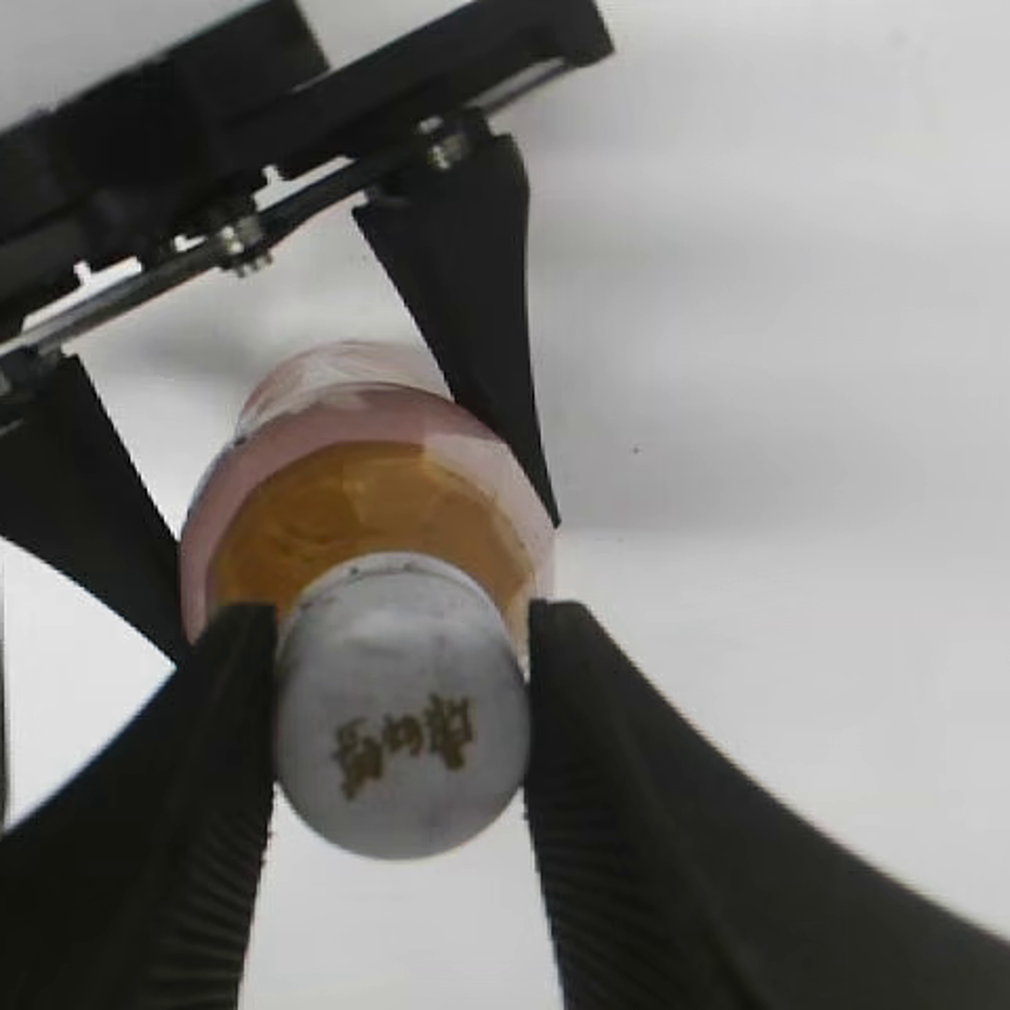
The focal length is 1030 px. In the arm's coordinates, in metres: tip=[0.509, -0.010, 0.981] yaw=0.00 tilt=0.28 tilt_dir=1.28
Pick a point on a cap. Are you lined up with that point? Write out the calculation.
Cap: pixel (400, 726)
Spot straight below the gripper: (405, 683)
Error right in the image ≈ -0.002 m
Error up in the image ≈ 0.001 m
Image right, in the arm's axes = (cos(yaw), sin(yaw)) = (cos(0.00), sin(0.00)) = (1.000, 0.000)
Image up, in the arm's axes = (-sin(yaw), cos(yaw)) = (0.000, 1.000)
Move = error right × image right + error up × image up = -0.002 × (1.000, 0.000) + 0.001 × (0.000, 1.000) = (-0.002, 0.001) m
Goal = tip + move = (0.509, -0.010) + (-0.002, 0.001) = (0.507, -0.009) m
Distance to move = √((-0.002)² + 0.001²) = 0.002 m
Lined up (within 0.02 m)? 0.002 < 0.02, so yes
